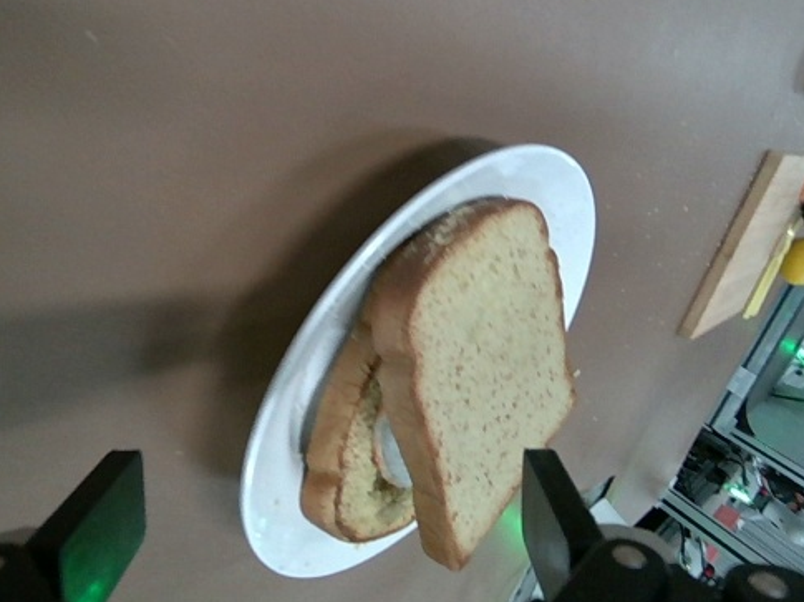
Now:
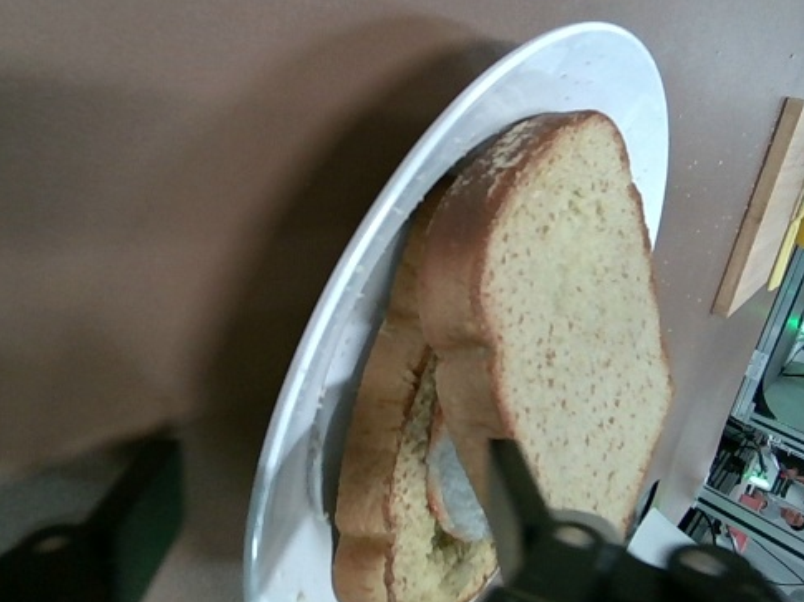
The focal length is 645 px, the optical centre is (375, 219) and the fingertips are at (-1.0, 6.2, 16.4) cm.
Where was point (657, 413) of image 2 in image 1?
[555, 416]
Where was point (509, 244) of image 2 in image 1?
[435, 295]
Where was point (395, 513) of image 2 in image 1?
[346, 459]
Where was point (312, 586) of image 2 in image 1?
[285, 499]
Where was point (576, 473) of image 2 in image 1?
[472, 449]
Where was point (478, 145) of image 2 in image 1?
[433, 220]
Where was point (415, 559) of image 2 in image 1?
[358, 493]
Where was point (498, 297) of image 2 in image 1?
[422, 329]
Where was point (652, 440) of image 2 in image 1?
[547, 435]
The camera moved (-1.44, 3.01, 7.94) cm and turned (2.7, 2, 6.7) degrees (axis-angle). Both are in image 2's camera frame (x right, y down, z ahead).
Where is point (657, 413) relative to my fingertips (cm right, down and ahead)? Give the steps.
Same point in image 1: (555, 416)
Lens distortion: small
Without the rotation = (555, 416) rotated by (-2.7, -2, -6.7) degrees = (557, 426)
Shift in x = 557 − 657 = -100 px
Pixels from centre = 557 − 375 = 182 px
Depth = (focal length × move right − pixels from centre × move ahead) ÷ shift = (645 × (-1.44) − 182 × 7.94) ÷ (-100) = (-928.8 − 1445.08) ÷ (-100) = -2373.88 ÷ (-100) = 23.7 cm
Right of the camera = (x − centre x) × depth ÷ focal length = (657 − 375) × 23.7 ÷ 645 = 10.4 cm
Down from the camera = (y − centre y) × depth ÷ focal length = (413 − 219) × 23.7 ÷ 645 = 7.1 cm
Offset = (right, down, depth) − fingertips = (10.4, 7.1, 23.7) − (-1.0, 6.2, 16.4) = (11.4, 0.9, 7.3) cm
Between the fingers? no
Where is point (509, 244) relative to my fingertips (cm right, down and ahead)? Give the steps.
Same point in image 1: (435, 295)
Lens distortion: small
Without the rotation = (435, 295) rotated by (-2.7, -2, -6.7) degrees = (423, 319)
Shift in x = 423 − 509 = -86 px
Pixels from centre = 423 − 375 = 48 px
Depth = (focal length × move right − pixels from centre × move ahead) ÷ shift = (645 × (-1.44) − 48 × 7.94) ÷ (-86) = (-928.8 − 381.12) ÷ (-86) = -1309.92 ÷ (-86) = 15.2 cm
Right of the camera = (x − centre x) × depth ÷ focal length = (509 − 375) × 15.2 ÷ 645 = 3.2 cm
Down from the camera = (y − centre y) × depth ÷ focal length = (244 − 219) × 15.2 ÷ 645 = 0.6 cm
Offset = (right, down, depth) − fingertips = (3.2, 0.6, 15.2) − (-1.0, 6.2, 16.4) = (4.2, -5.6, -1.2) cm
Between the fingers? no
